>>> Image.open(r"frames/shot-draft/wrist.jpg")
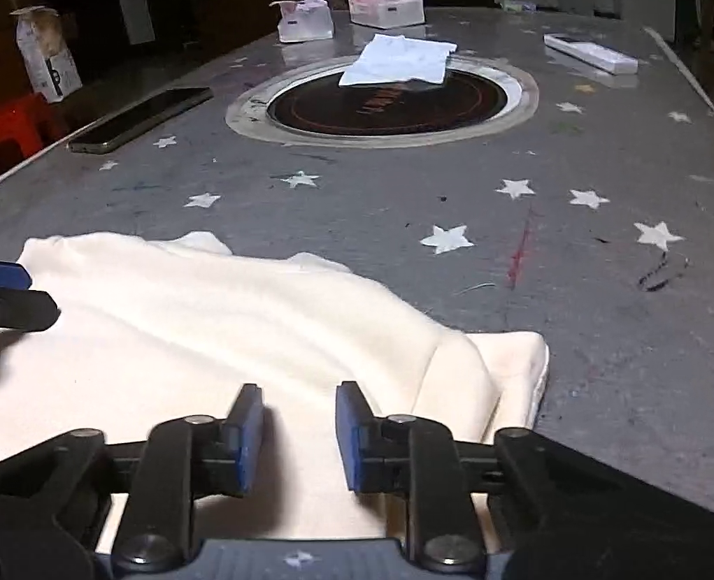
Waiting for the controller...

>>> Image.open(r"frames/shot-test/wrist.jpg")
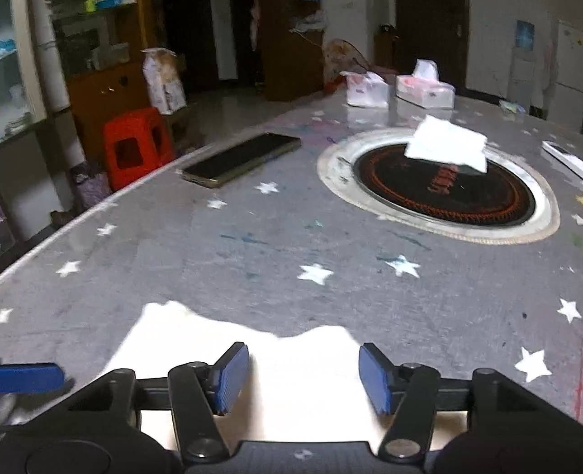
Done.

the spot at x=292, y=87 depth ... 3.574 metres.
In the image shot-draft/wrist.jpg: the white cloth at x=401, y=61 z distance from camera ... 0.562 metres.
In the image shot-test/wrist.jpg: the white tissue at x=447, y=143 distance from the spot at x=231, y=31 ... 4.711 metres.
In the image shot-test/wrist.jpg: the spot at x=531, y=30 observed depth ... 2.796 metres.
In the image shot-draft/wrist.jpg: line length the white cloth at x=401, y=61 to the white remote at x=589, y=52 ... 0.234 metres.
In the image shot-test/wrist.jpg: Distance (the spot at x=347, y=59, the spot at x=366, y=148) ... 3.757 metres.
